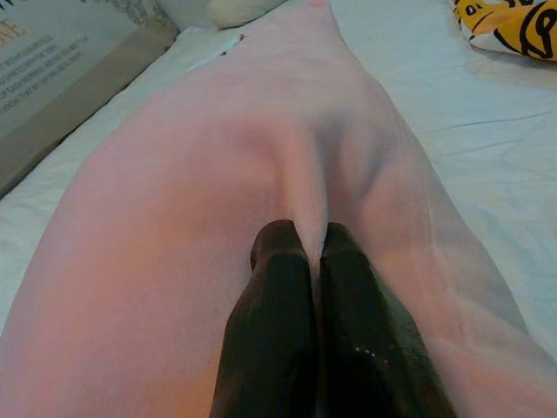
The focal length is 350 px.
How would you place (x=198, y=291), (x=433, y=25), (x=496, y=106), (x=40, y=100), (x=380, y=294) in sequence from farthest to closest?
(x=40, y=100) > (x=433, y=25) > (x=496, y=106) > (x=198, y=291) > (x=380, y=294)

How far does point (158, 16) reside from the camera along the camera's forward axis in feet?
3.862

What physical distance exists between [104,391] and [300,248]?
0.055m

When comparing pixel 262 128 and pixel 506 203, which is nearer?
pixel 262 128

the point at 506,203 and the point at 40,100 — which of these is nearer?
the point at 506,203

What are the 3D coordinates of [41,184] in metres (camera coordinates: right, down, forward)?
(-0.430, -0.044, 0.644)

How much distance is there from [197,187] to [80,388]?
2.44 inches

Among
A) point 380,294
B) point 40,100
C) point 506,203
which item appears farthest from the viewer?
point 40,100

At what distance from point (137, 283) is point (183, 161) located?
0.154 ft

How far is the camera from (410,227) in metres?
0.122

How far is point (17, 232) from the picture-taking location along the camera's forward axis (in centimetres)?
52.3

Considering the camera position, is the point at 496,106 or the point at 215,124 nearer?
the point at 215,124

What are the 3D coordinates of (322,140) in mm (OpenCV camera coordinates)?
(15, -22, 115)

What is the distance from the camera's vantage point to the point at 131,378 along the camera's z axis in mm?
80

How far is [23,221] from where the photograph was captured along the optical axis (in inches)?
21.47

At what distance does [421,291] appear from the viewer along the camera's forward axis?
0.108m

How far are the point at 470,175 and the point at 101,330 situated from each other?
256 mm

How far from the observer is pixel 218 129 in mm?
130

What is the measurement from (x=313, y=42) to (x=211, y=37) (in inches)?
33.57

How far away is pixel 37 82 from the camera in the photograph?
0.790 meters

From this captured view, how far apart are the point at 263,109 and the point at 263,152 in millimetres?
22

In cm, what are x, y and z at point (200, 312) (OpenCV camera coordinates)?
(-1.9, 2.6, 8.7)

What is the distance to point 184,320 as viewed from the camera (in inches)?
3.39
